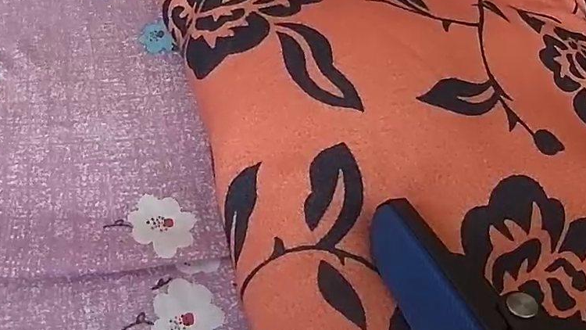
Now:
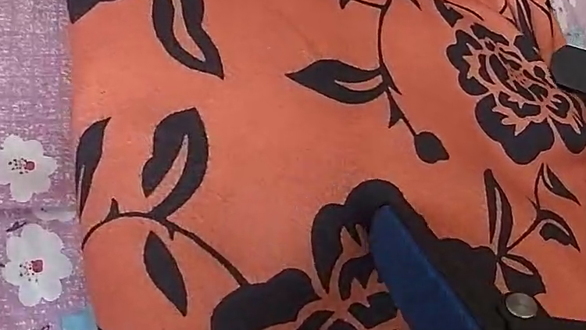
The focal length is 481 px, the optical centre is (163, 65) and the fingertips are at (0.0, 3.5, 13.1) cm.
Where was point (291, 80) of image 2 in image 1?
[422, 102]
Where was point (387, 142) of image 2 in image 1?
[512, 143]
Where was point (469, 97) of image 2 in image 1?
[566, 94]
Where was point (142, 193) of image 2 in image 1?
[307, 227]
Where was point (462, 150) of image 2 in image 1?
[573, 141]
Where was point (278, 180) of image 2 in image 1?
[429, 193]
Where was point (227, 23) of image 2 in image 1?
[355, 59]
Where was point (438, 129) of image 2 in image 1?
[550, 125]
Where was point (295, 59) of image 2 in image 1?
[421, 82]
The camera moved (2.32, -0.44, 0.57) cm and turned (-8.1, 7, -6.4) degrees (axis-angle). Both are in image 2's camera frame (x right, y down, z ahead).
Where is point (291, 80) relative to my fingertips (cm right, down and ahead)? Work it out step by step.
Same point in image 1: (422, 102)
Lens distortion: too large to triangulate
Depth by eye ≈ 12.4 cm
Right of the camera = (x - centre x) · depth / focal length = (291 - 163) · 12.4 / 481 = 3.3 cm
Down from the camera = (y - centre y) · depth / focal length = (80 - 65) · 12.4 / 481 = 0.4 cm
Offset = (right, down, depth) - fingertips = (3.3, 0.4, 12.4) - (0.0, 3.5, 13.1) = (3.3, -3.1, -0.7) cm
Would the fingertips close on that exact spot? no
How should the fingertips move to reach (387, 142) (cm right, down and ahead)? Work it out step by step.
Same point in image 1: (512, 143)
Lens distortion: too large to triangulate
Depth by eye ≈ 11.9 cm
Right of the camera ≈ 6.0 cm
Down from the camera ≈ 2.1 cm
Offset = (right, down, depth) - fingertips = (6.0, 2.1, 11.9) - (0.0, 3.5, 13.1) = (6.0, -1.4, -1.2) cm
Would the fingertips close on that exact spot? no
